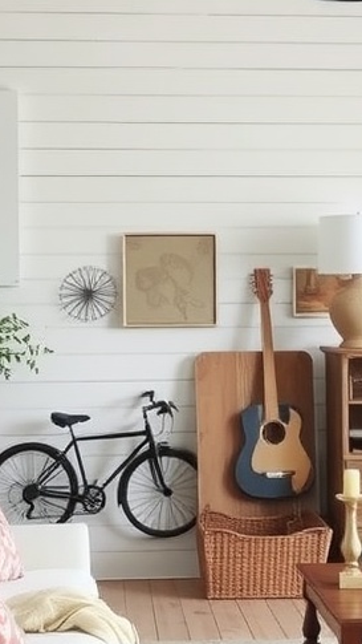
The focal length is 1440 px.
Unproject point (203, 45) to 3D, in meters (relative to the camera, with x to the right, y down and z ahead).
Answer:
(0.11, -1.38, 7.17)

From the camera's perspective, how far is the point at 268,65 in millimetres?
7186

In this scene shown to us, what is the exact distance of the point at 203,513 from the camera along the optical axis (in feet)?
23.0

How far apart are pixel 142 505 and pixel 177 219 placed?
144 cm

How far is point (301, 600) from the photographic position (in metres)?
6.68

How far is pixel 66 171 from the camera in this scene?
7134 mm

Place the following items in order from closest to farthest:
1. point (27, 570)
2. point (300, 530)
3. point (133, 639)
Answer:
point (133, 639) → point (27, 570) → point (300, 530)

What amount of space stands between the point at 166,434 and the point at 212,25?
2057 millimetres

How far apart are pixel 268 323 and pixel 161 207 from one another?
2.58 feet

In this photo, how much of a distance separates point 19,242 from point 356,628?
3.36 metres

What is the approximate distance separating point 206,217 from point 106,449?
49.7 inches

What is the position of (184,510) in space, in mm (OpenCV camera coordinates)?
(20, 947, 7219)

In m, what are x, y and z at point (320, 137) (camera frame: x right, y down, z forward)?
(0.70, -0.93, 7.20)

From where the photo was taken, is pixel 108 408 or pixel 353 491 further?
pixel 108 408

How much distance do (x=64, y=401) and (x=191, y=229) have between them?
3.50 feet

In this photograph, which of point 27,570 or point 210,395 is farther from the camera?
point 210,395

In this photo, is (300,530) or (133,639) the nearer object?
(133,639)

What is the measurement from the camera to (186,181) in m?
7.17

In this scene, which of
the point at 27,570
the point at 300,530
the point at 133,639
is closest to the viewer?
the point at 133,639

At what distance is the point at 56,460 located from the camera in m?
7.05

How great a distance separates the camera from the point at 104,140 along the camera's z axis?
23.4ft

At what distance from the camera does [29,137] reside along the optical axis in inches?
280

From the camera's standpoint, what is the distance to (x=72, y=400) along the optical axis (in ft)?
23.5
